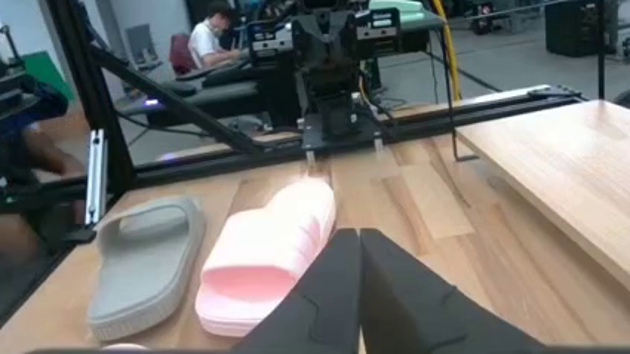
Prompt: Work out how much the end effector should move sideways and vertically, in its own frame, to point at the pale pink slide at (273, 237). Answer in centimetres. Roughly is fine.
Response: left by 5 centimetres; down by 15 centimetres

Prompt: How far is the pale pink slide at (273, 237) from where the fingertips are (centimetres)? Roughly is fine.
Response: 32 centimetres

